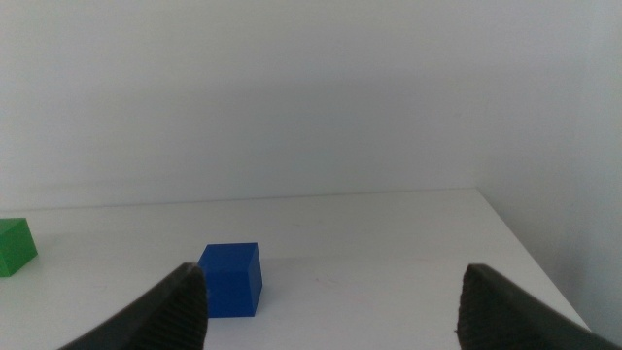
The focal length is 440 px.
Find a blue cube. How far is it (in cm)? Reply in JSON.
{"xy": [231, 278], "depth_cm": 39.4}
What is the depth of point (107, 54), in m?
0.614
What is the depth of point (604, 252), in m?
0.570
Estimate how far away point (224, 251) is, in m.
0.427
